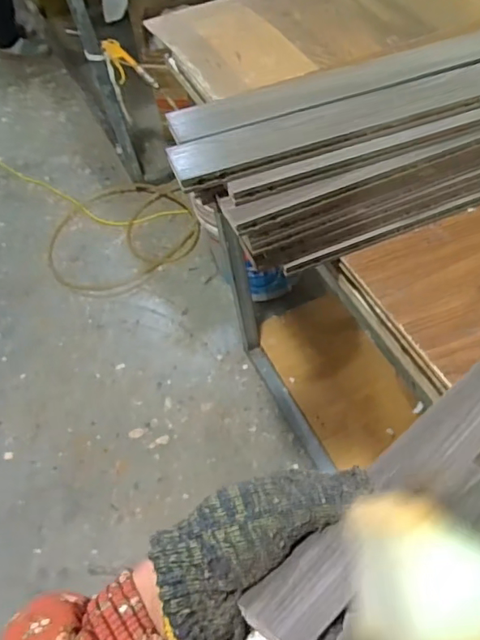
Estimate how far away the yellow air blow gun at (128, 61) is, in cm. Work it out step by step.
Opposite edges: (108, 38), (157, 88)
True size ≈ 22.5 cm
Size in pixels = √((157 - 108)² + (88 - 38)²) = 70 px
Focal length ≈ 510 px
Distance = focal length · true size / size in pixels = 510 · 22.5 / 70 = 163.9 cm
